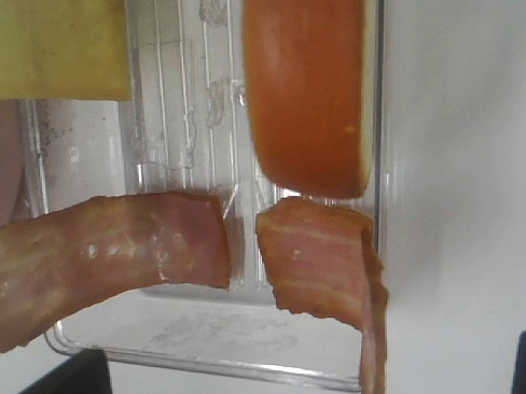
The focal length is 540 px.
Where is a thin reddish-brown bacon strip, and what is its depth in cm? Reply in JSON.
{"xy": [55, 264], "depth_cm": 20.1}
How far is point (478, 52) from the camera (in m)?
0.19
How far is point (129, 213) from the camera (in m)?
0.24
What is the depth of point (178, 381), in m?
0.26
